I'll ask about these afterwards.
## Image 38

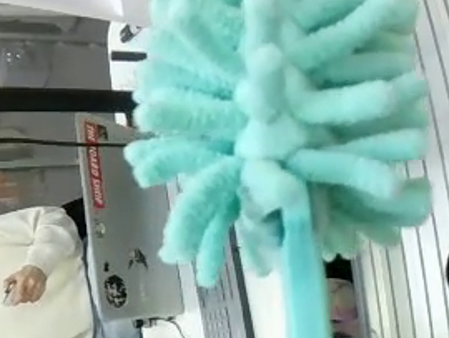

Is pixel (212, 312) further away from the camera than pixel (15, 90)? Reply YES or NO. YES.
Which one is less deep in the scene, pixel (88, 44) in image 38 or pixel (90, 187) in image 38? Pixel (90, 187) in image 38.
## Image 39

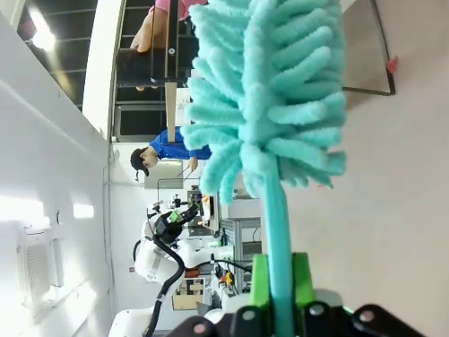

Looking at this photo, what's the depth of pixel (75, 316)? 3.835 metres.
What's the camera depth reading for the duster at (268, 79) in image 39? 0.121 metres.
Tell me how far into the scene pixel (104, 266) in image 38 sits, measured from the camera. 0.904 metres.
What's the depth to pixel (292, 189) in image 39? 0.911 metres.
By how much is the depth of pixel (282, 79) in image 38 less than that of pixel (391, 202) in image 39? 0.347 metres.
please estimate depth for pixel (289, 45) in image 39 0.123 metres.
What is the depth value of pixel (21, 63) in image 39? 2.589 metres.
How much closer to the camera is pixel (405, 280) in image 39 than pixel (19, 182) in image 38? 2.559 metres.
